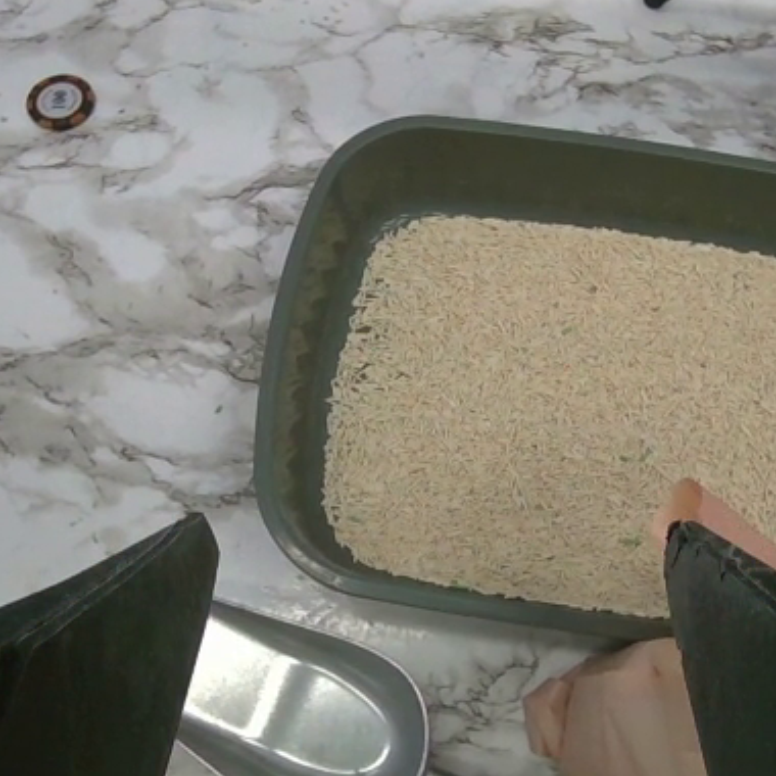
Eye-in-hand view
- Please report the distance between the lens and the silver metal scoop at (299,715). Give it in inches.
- about 15.2 in
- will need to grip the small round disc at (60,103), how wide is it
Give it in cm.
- about 4.1 cm
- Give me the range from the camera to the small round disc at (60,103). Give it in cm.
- about 48.2 cm
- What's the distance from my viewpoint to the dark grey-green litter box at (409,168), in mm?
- about 443 mm
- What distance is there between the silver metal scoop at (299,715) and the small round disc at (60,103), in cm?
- about 39.0 cm
